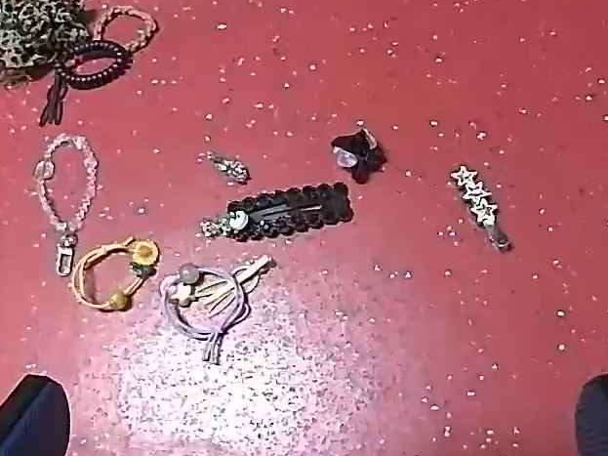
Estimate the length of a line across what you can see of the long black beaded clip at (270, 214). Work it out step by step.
Real size ≈ 10.1 cm
Edges: (200, 229), (348, 199)
Size in the image = √((348 - 200)² + (229 - 199)²) = 151 px
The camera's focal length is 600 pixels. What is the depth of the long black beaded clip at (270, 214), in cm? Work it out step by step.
Distance = focal length × real size / size in the image = 600 × 10.1 / 151 = 40.1 cm
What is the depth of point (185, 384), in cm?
36.4
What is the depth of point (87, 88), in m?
0.459
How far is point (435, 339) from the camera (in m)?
0.357
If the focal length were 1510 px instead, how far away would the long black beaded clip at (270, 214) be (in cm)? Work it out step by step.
Distance = focal length × real size / size in the image = 1510 × 10.1 / 151 = 101.0 cm
